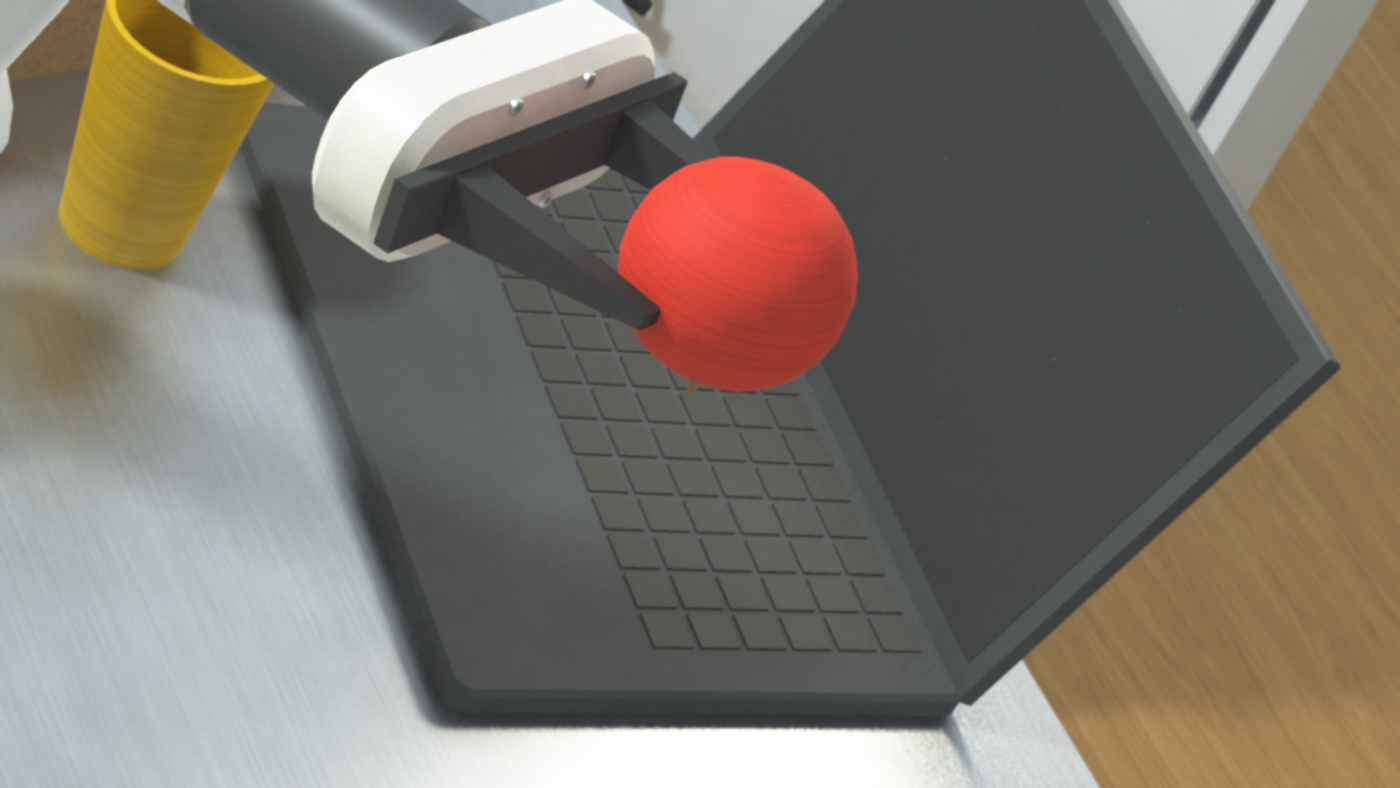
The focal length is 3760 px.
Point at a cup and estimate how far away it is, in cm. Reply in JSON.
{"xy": [153, 134], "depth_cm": 133.0}
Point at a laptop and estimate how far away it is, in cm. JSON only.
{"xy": [864, 482], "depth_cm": 143.0}
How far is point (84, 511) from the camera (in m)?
1.277
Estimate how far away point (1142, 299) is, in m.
1.357
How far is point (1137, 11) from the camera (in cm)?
219.4
